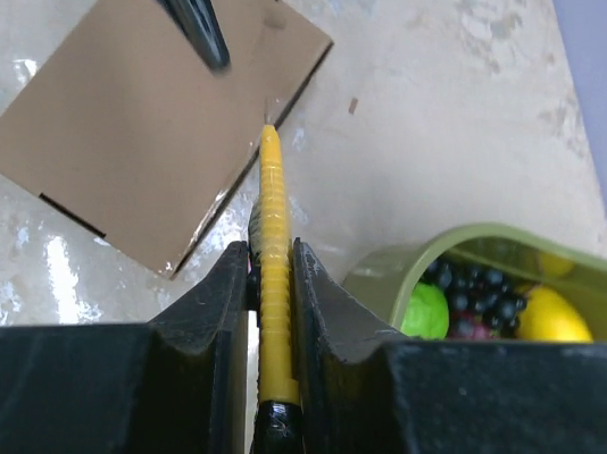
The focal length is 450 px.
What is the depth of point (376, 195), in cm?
47.2
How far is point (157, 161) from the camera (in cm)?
36.7
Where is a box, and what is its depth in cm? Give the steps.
Location: (135, 140)
Opposite edges: (69, 35), (251, 161)
Span in pixels = sqrt((251 - 69)**2 + (161 - 35)**2) = 221 px
Physical span ~ 18.1 cm
Depth = focal length * physical span / span in pixels = 450 * 18.1 / 221 = 36.9 cm
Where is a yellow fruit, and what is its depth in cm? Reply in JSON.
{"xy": [550, 320], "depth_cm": 40.5}
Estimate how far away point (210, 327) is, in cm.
8.0
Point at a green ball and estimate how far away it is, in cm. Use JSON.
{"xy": [426, 320], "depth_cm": 35.6}
